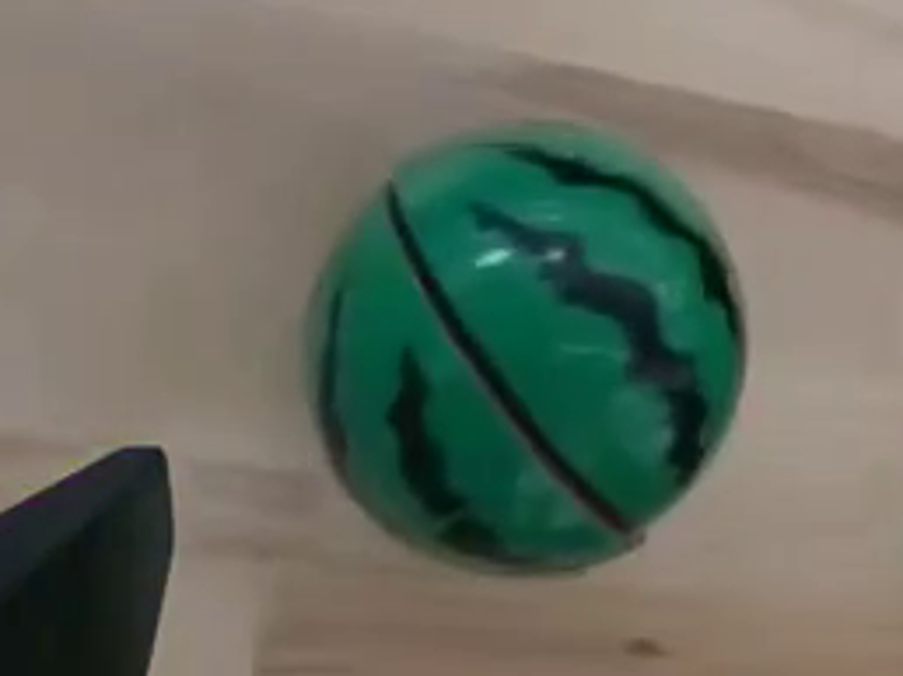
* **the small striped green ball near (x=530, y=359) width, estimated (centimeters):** 6
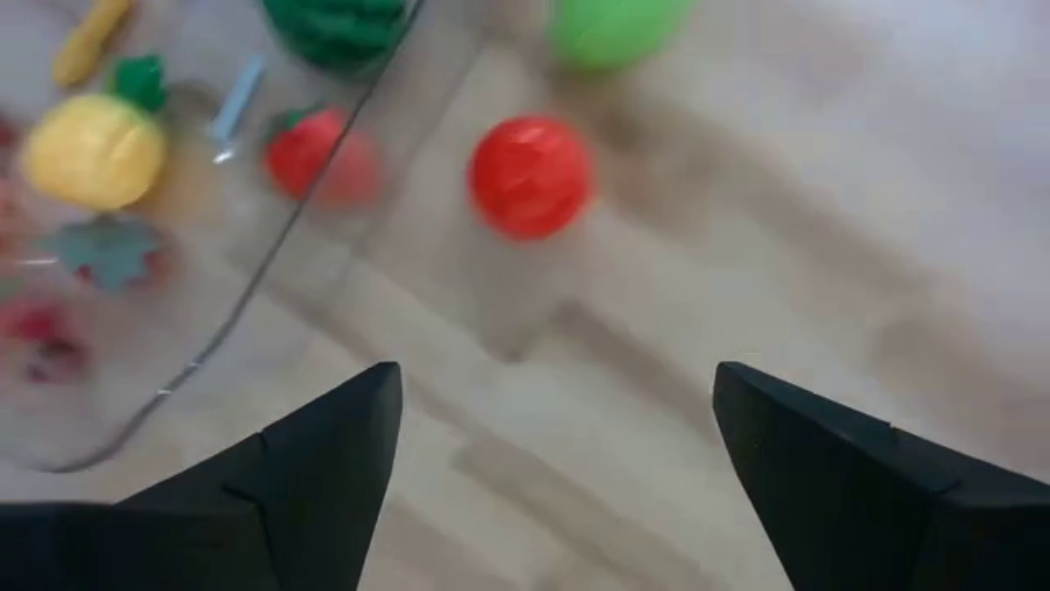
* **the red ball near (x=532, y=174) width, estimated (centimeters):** 5
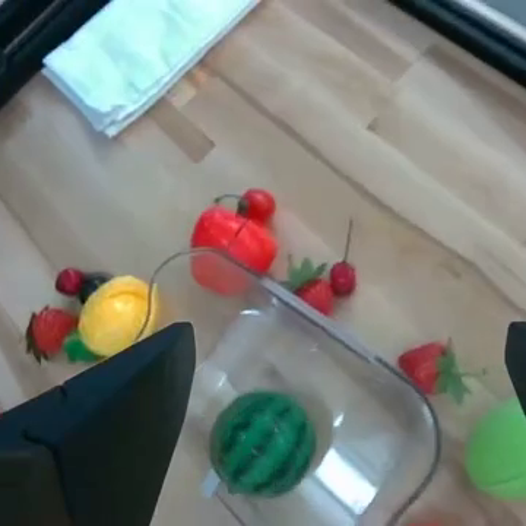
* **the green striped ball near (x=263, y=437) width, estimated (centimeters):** 6
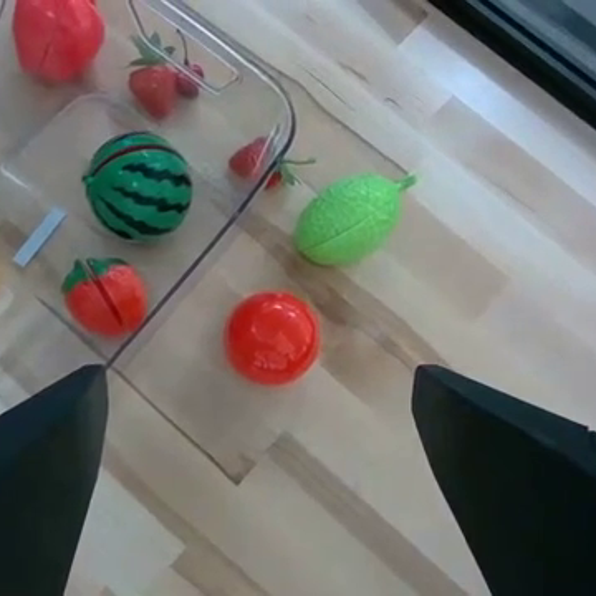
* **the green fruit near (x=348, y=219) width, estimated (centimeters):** 5
